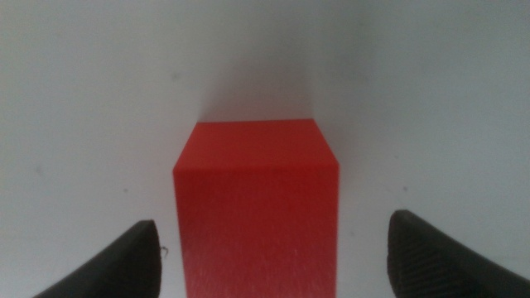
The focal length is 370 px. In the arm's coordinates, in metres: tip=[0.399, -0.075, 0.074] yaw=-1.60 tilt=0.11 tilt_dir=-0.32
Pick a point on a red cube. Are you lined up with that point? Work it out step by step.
Red cube: at (257, 170)
Where the gripper would land: (280, 240)
Error right in the picture: about -0.007 m
Error up in the picture: about 0.027 m
Picture right, in the arm's axes = (cos(yaw), sin(yaw)) = (cos(-1.60), sin(-1.60)) = (-0.029, -1.000)
Picture up, in the arm's axes = (-sin(yaw), cos(yaw)) = (1.000, -0.029)
Move = error right * picture right + error up * picture up = -0.007 * (-0.029, -1.000) + 0.027 * (1.000, -0.029) = (0.027, 0.006) m
New position = tip + move = (0.399, -0.075) + (0.027, 0.006) = (0.426, -0.069) m
Length of the move = sqrt(0.027^2 + 0.006^2) = 0.028 m
Lined up (within 0.02 m)? 0.028 >= 0.02, so no
